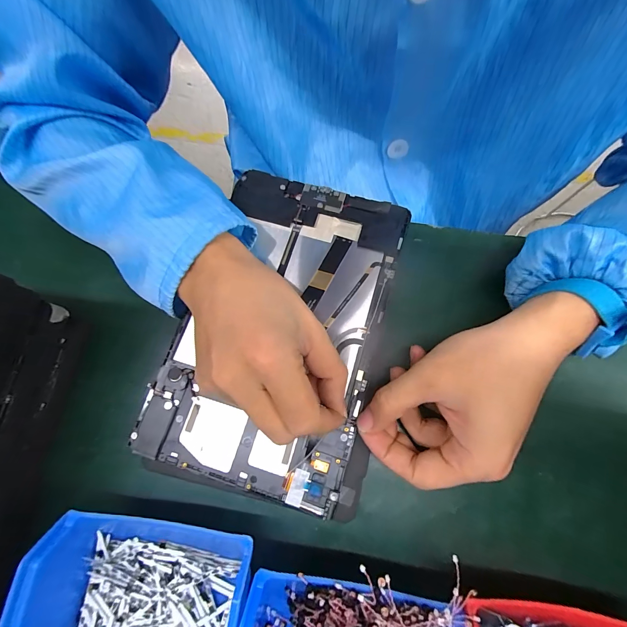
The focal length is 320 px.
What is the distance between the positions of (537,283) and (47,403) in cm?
36.8

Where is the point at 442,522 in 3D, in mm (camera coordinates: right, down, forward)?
(93, 151, 229)

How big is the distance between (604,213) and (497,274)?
0.272 ft

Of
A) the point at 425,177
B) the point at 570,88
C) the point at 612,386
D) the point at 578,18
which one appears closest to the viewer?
the point at 578,18

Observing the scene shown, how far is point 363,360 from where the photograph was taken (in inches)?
9.38

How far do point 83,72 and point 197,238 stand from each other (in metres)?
0.15

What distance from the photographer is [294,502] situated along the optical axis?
0.21 m

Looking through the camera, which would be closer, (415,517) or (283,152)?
(415,517)

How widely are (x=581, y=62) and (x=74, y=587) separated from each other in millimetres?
483

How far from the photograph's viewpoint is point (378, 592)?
182mm

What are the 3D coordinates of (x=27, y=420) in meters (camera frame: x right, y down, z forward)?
(-0.200, 0.075, 0.222)

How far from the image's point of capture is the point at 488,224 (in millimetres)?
317

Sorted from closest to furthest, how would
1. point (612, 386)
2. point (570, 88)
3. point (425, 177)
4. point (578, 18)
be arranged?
point (578, 18), point (570, 88), point (612, 386), point (425, 177)

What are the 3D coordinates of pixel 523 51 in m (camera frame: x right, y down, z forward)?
(0.146, -0.181, 0.220)

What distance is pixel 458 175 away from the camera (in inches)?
12.50

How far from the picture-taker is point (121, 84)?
25.2 centimetres

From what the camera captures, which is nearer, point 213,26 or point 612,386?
point 213,26

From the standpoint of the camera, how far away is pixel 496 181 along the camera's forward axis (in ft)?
0.95

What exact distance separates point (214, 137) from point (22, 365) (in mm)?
1218

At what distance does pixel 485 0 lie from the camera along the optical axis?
0.579ft

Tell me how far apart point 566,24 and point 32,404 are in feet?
1.43

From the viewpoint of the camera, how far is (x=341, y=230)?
10.50 inches

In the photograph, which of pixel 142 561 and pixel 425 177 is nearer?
pixel 142 561
